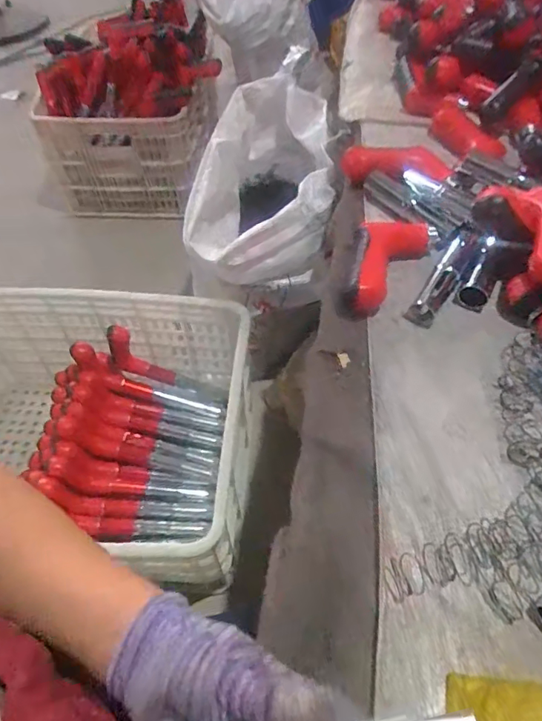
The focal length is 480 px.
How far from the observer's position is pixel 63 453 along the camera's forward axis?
0.829 m

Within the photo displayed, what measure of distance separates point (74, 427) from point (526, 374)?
73.3cm

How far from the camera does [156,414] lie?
3.205 ft

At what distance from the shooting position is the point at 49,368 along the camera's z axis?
3.389 ft

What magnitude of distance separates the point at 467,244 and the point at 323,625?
1.272 feet

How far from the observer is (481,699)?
0.311 m

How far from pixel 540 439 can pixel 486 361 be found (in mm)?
83

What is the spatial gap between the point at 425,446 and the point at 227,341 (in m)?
0.570

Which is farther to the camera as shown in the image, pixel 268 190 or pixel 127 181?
pixel 127 181

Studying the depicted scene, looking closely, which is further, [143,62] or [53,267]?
[53,267]

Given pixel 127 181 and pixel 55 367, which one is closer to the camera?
pixel 55 367

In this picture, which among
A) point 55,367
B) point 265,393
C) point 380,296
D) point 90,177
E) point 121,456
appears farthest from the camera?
point 90,177

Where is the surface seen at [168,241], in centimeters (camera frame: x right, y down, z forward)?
(-33.3, -38.8, 154.7)

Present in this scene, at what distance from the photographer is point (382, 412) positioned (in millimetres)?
423

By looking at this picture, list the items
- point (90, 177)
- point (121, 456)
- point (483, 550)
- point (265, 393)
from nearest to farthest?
point (483, 550) < point (121, 456) < point (265, 393) < point (90, 177)

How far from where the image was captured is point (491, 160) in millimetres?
567

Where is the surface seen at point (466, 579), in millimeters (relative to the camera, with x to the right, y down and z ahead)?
(137, 155, 351)

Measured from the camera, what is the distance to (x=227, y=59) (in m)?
1.495

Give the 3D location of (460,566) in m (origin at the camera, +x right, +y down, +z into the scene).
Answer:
(0.135, 0.147, 0.354)

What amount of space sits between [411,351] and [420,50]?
49.3cm

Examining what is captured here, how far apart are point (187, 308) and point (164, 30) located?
91.8 centimetres

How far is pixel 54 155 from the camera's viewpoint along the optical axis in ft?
4.154

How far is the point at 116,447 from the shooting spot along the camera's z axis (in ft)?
2.929
